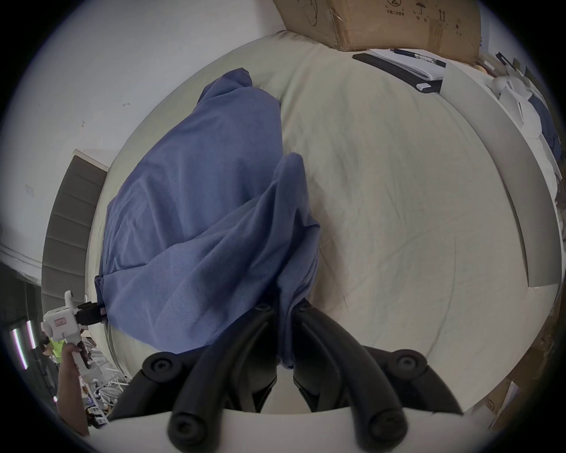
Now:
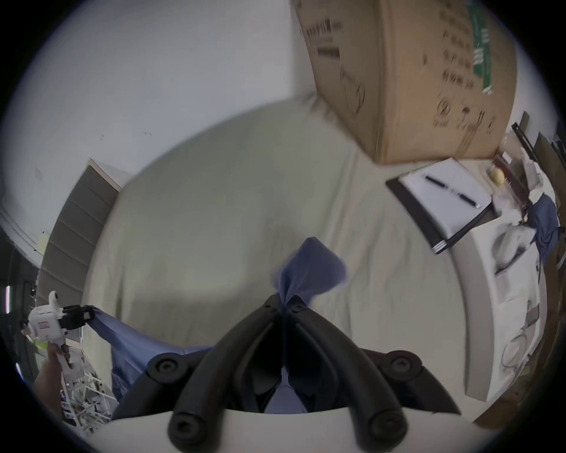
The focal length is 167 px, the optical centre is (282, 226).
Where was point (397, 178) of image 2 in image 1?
[364, 52]
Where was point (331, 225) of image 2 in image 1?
[299, 82]
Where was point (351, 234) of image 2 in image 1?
[320, 82]
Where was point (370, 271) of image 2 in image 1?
[348, 99]
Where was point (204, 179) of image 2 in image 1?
[180, 107]
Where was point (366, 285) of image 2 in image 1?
[347, 109]
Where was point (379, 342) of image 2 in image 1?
[388, 162]
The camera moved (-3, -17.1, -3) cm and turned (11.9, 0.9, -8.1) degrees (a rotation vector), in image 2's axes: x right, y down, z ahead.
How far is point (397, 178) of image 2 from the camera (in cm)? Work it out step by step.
Match in image 1: (364, 52)
Lens distortion: too large to triangulate
Depth ≈ 27.4 cm
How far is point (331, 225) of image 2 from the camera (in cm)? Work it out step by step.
Match in image 1: (299, 82)
Lens distortion: too large to triangulate
Depth ≈ 26.7 cm
